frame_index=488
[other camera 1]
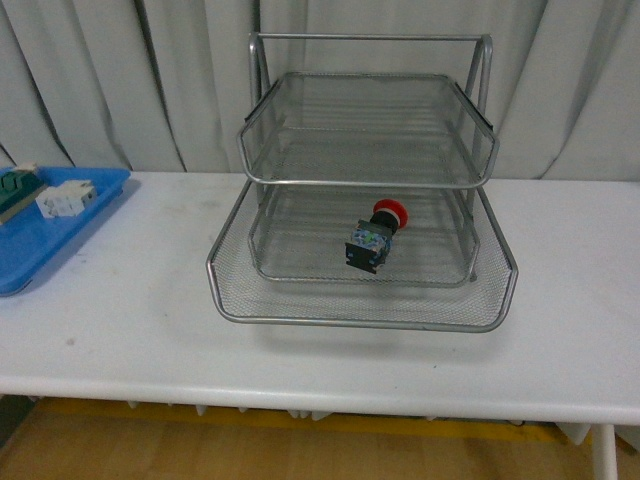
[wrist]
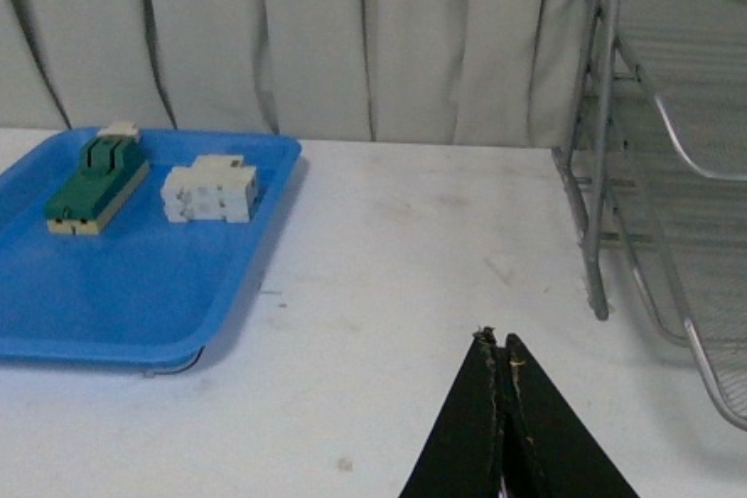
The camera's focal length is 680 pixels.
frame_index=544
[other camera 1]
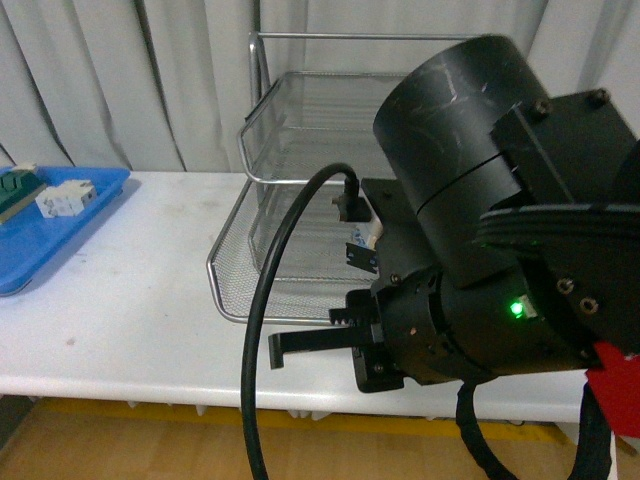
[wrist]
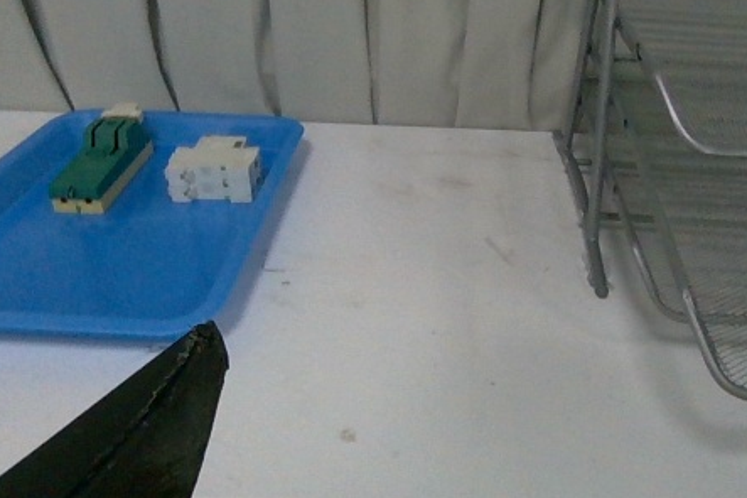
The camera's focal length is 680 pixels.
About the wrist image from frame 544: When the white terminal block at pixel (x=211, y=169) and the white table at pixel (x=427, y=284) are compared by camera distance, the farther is the white terminal block.
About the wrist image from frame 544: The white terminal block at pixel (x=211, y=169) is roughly 8.3 cm across.
